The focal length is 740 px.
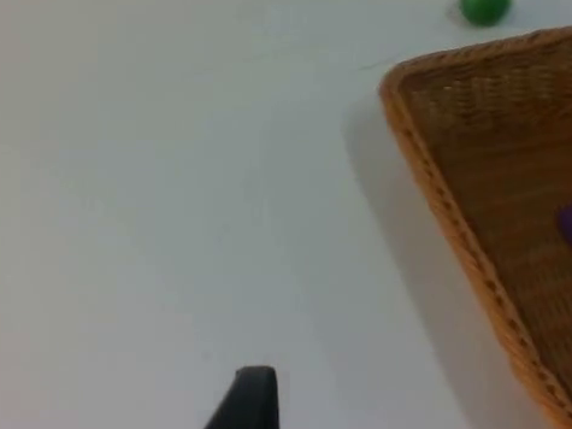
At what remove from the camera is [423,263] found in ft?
1.61

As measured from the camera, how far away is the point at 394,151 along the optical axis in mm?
561

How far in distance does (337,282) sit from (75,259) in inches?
7.16

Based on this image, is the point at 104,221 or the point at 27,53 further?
the point at 27,53

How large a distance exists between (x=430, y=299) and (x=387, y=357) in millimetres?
51

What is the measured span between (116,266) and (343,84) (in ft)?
0.80

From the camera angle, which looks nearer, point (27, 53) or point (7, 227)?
point (7, 227)

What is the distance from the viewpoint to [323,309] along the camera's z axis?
18.61 inches

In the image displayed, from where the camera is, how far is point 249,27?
68.1 centimetres

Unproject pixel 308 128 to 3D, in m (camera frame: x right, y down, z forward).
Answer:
(0.018, -0.068, 0.585)

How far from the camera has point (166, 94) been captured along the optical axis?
0.62 metres

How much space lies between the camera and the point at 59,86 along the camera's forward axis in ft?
2.10

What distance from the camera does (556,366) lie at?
0.43 m

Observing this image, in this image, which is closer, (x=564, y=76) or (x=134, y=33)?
(x=564, y=76)

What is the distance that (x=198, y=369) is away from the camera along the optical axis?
1.480 feet

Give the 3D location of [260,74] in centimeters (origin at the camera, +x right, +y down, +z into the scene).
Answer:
(-2.2, -12.1, 63.4)

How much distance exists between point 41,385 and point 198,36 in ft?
1.16

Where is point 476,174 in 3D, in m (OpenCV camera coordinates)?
(0.138, -0.029, 0.533)

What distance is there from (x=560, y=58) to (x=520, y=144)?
6.9 cm

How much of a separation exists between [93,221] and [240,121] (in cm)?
14.3

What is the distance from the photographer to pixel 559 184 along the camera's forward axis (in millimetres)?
522
